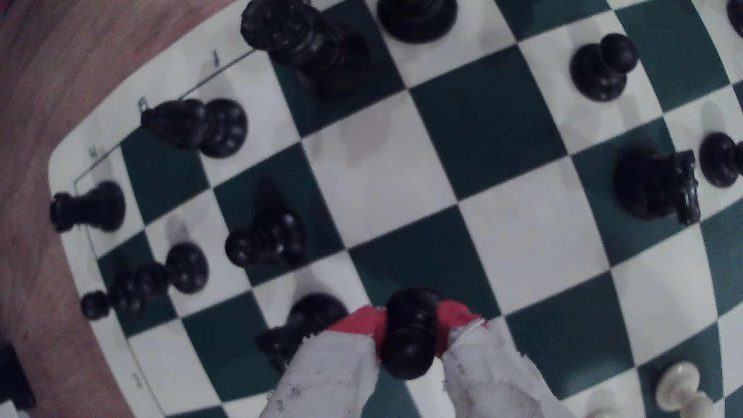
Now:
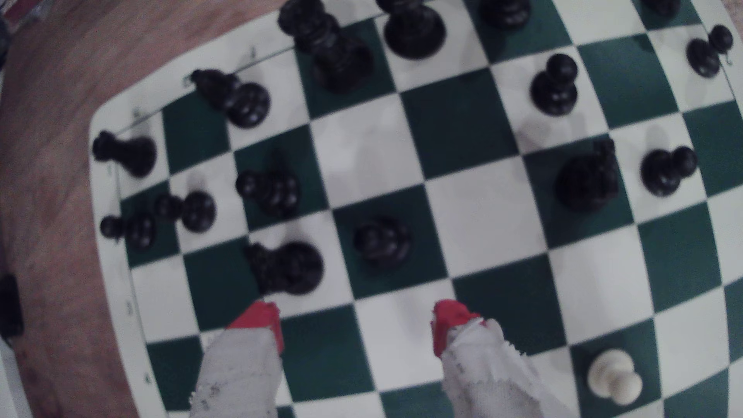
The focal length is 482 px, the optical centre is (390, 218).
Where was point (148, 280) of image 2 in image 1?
[150, 348]
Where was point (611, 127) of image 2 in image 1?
[665, 109]
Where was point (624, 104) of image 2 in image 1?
[675, 80]
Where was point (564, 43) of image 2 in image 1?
[601, 8]
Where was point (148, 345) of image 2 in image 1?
[167, 416]
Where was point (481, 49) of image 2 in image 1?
[504, 22]
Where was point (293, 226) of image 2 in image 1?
[304, 275]
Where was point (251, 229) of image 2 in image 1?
[254, 283]
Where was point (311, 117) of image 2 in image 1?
[302, 134]
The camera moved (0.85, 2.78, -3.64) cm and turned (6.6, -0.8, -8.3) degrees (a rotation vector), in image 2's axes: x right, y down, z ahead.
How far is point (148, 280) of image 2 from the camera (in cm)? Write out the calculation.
Same point in image 1: (150, 348)
Lens distortion: too large to triangulate
Depth: about 20.0 cm
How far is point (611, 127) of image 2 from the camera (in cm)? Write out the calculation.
Same point in image 1: (665, 109)
Lens distortion: too large to triangulate
Depth: about 16.3 cm
